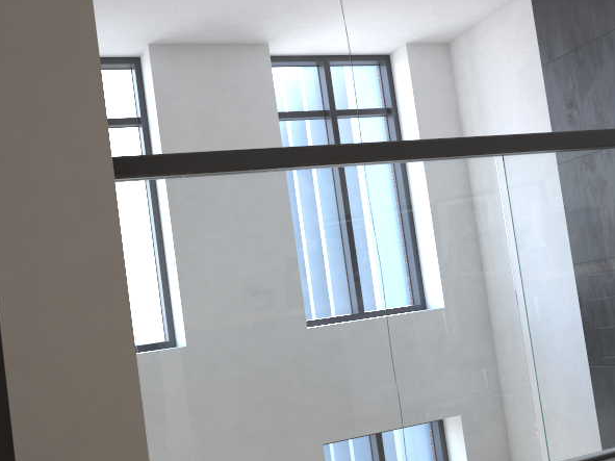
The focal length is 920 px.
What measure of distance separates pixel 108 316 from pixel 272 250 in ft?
1.39

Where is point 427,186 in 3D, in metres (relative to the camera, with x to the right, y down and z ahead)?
(0.31, -0.11, 2.35)

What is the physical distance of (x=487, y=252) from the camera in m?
2.39

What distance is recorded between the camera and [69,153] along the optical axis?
1.96 metres

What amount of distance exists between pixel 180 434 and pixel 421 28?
637 cm

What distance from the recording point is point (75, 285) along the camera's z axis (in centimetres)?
193

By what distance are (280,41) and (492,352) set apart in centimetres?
580

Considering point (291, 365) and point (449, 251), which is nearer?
point (291, 365)

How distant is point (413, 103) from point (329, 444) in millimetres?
6368

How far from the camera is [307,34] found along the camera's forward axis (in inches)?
303

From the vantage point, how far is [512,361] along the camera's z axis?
2367mm

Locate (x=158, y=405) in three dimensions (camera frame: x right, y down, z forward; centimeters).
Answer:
(-32, 38, 204)

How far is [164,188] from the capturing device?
211cm

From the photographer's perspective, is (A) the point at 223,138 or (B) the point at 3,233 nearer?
(B) the point at 3,233

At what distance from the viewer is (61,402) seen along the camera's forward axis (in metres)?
1.89

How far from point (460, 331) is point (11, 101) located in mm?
1178

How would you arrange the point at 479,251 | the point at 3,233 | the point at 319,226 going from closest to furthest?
the point at 3,233
the point at 319,226
the point at 479,251

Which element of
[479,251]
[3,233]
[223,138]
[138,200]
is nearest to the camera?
[3,233]

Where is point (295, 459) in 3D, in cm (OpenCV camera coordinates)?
(-3, 53, 213)

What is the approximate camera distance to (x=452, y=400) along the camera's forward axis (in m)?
2.29

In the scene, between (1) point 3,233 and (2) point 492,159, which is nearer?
(1) point 3,233

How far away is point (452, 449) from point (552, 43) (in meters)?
4.83

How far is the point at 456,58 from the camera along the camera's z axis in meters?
8.35
